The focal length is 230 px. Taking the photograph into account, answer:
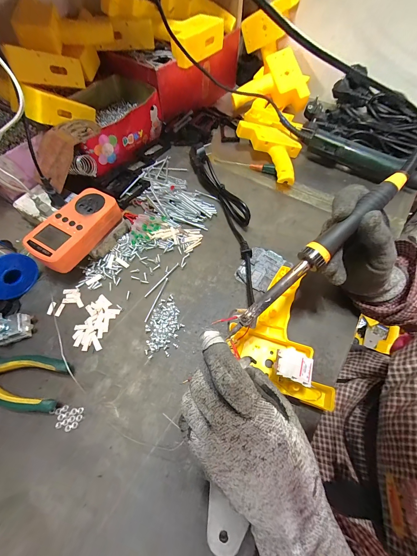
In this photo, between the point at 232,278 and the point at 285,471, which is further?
the point at 232,278

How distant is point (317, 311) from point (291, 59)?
59.4 cm

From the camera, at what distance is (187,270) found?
351 millimetres

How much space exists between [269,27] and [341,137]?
1.101 feet

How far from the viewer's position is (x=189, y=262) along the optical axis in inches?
14.11

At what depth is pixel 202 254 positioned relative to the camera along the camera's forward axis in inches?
14.40

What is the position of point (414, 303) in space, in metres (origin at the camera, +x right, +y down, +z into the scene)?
(0.240, 0.030, 0.273)

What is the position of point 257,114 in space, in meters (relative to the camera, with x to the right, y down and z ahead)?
(0.113, -0.380, 0.547)

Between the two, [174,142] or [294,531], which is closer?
[294,531]

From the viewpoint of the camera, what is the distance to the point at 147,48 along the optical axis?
0.484 m

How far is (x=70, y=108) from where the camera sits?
401mm

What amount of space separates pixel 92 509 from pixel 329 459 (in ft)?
1.048

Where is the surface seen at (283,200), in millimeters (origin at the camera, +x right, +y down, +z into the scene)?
(136, -141, 423)

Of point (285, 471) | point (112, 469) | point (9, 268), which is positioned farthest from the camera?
point (9, 268)

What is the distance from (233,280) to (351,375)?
0.292m

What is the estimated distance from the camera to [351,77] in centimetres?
51.9

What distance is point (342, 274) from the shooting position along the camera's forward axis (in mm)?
241

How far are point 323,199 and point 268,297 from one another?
12.04 inches

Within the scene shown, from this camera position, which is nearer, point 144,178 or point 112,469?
point 112,469

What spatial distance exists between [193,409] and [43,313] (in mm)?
273

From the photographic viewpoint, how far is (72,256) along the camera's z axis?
297 mm

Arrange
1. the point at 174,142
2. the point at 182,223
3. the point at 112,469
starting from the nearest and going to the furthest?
the point at 112,469, the point at 182,223, the point at 174,142

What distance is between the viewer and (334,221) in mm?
219
